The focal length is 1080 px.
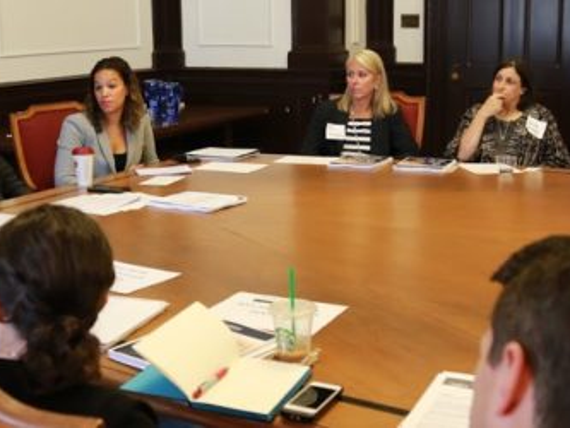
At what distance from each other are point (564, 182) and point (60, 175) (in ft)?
5.96

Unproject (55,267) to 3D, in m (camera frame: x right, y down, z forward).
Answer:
(-0.32, 0.07, 1.48)

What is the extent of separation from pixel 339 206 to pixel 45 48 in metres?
3.24

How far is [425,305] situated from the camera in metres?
2.21

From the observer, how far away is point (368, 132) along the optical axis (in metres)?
4.57

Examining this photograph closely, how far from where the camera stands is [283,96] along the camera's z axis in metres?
6.81

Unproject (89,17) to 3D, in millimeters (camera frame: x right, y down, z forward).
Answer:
(-1142, -1147, 6278)

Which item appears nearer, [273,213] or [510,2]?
[273,213]

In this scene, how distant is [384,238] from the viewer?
2.82 meters

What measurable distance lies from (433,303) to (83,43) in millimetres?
4456

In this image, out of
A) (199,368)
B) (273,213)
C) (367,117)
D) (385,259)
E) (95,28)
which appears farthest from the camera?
(95,28)

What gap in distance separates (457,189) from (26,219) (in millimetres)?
2207

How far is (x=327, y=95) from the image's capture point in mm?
6651

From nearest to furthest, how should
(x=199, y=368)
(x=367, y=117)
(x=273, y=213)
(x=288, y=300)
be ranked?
(x=199, y=368) → (x=288, y=300) → (x=273, y=213) → (x=367, y=117)

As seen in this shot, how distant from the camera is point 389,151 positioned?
4.63m

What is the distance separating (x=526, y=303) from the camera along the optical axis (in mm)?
1035

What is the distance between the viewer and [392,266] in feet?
8.31

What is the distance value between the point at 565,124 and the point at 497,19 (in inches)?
30.0

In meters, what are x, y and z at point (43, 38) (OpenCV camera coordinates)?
(-1.34, -0.98, 5.97)

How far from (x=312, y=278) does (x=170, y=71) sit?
15.5 feet

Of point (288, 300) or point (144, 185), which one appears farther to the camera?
point (144, 185)

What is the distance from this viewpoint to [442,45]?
684cm
